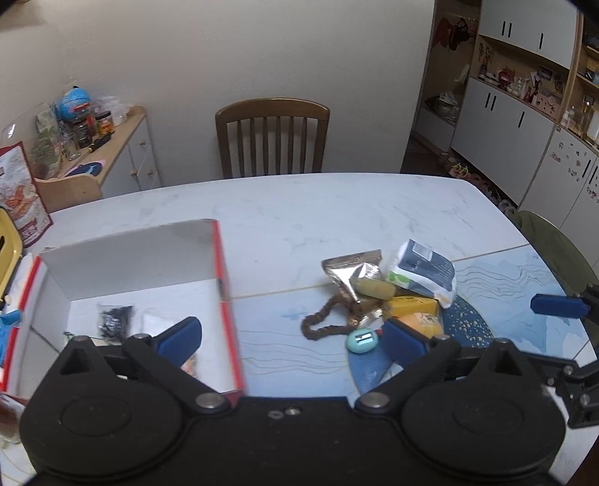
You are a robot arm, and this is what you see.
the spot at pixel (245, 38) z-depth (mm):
798
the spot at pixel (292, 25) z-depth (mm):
803
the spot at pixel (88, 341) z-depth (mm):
74
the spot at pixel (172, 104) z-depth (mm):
898
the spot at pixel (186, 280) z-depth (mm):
360
